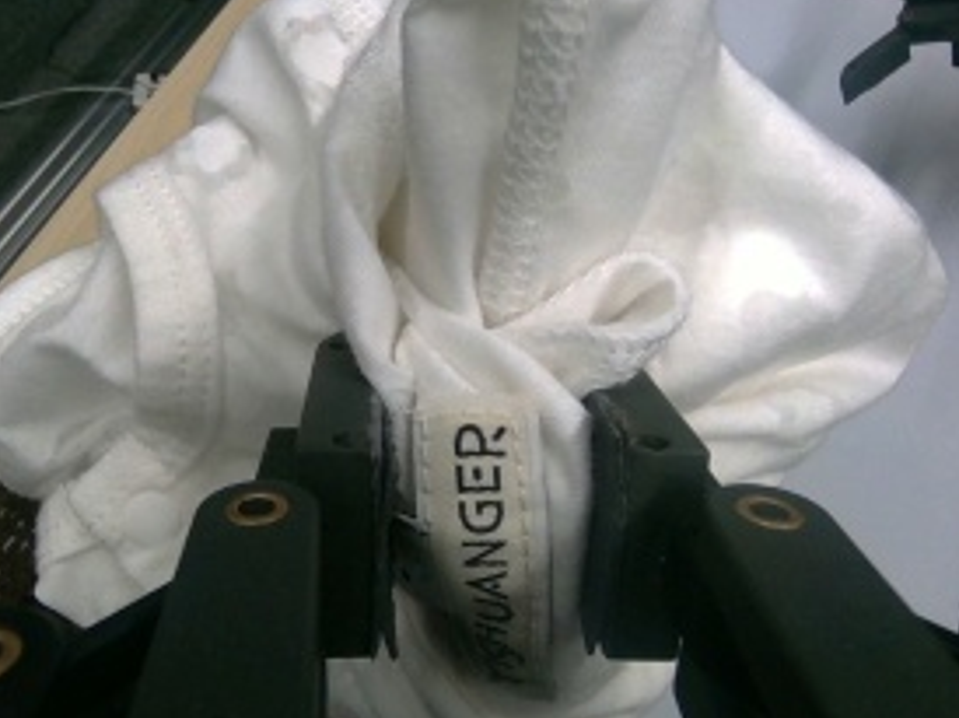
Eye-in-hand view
In the real world, how wide is the sewn label? Measure in centimeters.
Answer:
About 1.4 centimetres.
How far are the cloth located at (509,260) and the sewn label located at (474,436) from each other? Measure in centimeters.
Answer:
About 2.4 centimetres.
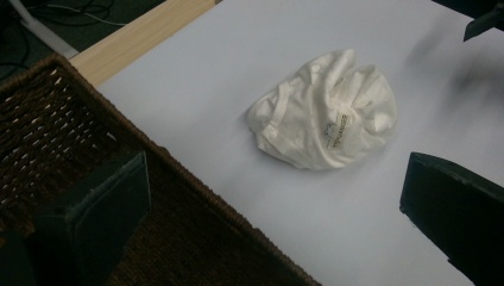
In the real world, how wide is the white garment? Measure in centimeters.
Answer:
About 14.2 centimetres.
How far are the wicker basket located at (196,246) and the white garment located at (325,119) from each other? Measure in centimeters.
Answer:
About 18.1 centimetres.
